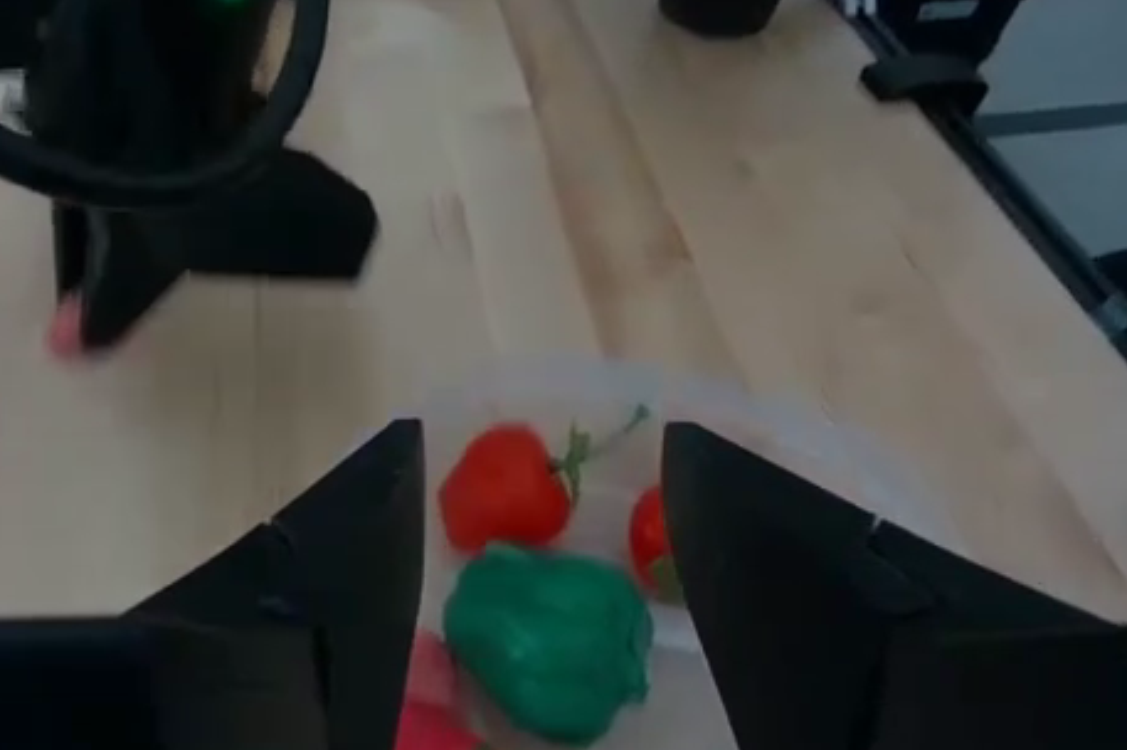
Q: Width of the green pepper near (546, 610) greater than 110 millimeters?
A: no
Q: Need depth of the green pepper near (546, 610) from the camera. Answer in a sentence.
A: The depth at the green pepper near (546, 610) is 203 millimeters.
